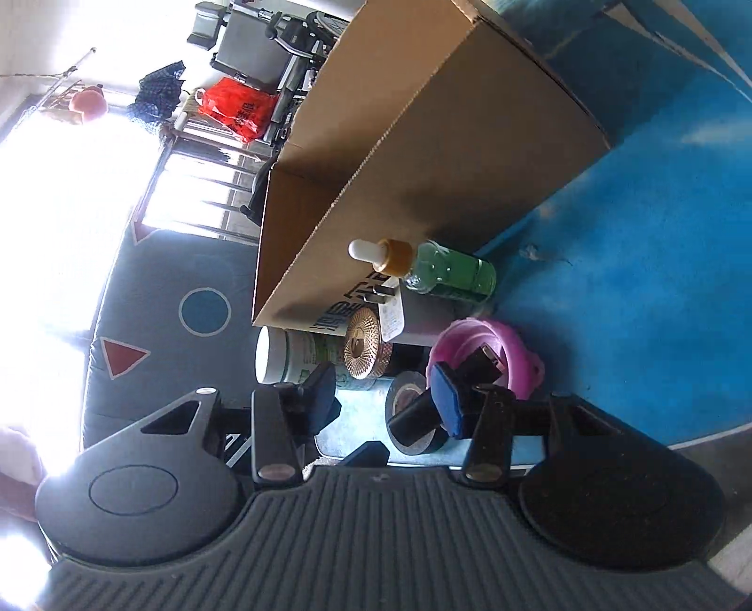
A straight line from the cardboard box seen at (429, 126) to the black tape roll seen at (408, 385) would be 19 cm long.
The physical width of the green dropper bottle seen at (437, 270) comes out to 3 cm.
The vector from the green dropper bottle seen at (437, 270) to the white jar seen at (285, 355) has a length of 16 cm.
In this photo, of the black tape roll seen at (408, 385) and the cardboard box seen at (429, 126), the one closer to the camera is the cardboard box.
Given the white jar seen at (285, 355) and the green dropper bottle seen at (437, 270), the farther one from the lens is the white jar.
